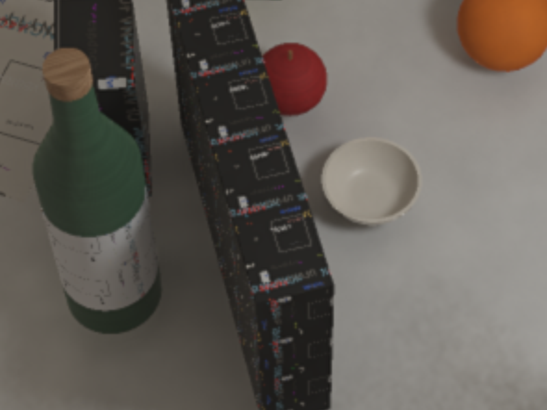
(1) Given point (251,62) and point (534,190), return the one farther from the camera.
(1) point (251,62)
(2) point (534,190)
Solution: (2) point (534,190)
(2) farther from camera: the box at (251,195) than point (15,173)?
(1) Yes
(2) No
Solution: (2) No
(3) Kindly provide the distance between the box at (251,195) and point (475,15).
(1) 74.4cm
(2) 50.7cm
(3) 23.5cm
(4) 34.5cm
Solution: (4) 34.5cm
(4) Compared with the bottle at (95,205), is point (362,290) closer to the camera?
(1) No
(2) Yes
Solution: (1) No
